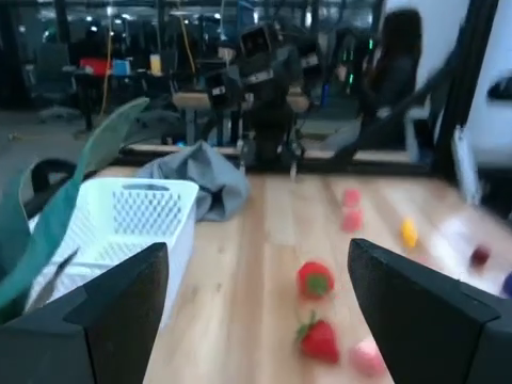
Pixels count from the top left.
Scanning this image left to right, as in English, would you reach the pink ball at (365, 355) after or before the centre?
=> After
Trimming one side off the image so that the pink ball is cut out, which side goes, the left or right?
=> Right
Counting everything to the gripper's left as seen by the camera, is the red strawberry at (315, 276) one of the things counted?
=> No
